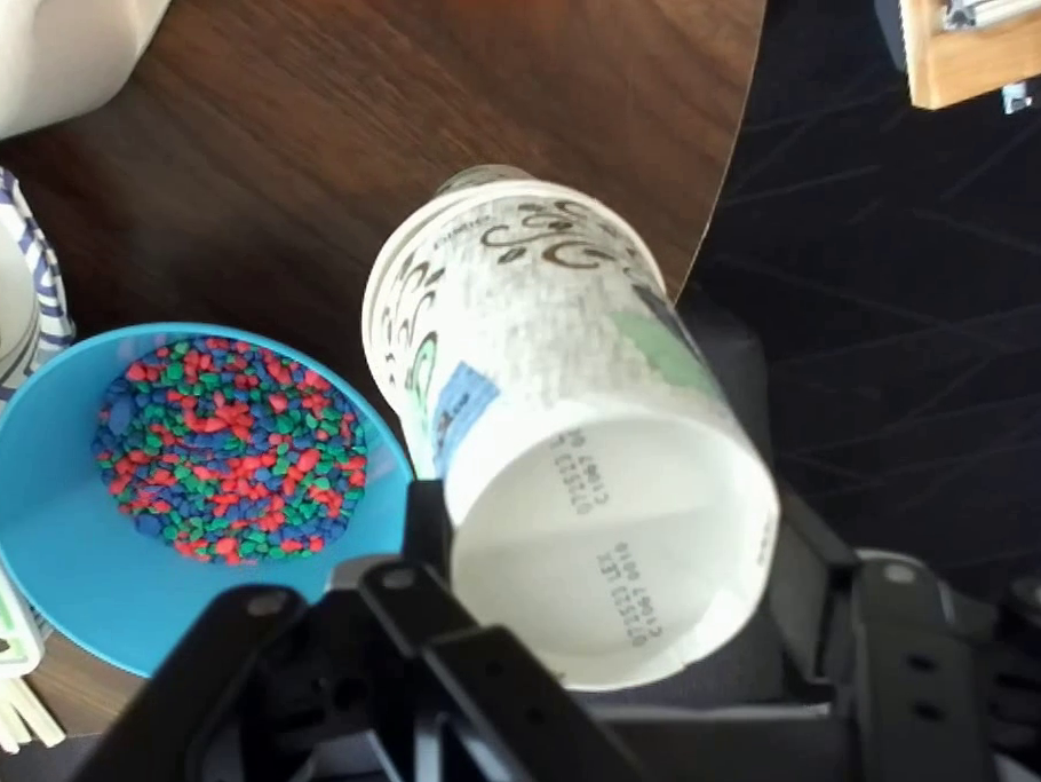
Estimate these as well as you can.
### Where is the cup at pixel (545, 379) relative to the blue bowl at pixel (122, 593) in the image, left or right?
right

### Is the cup at pixel (545, 379) wider than what fits between fingers that open to 10 cm? Yes or no?
no

### What is the depth of the blue bowl at pixel (122, 593) relative to the cup at pixel (545, 379), as seen from the camera: closer or farther?
farther

### Taking the cup at pixel (545, 379) as the starting point, is the blue bowl at pixel (122, 593) up or down in the frame?
down

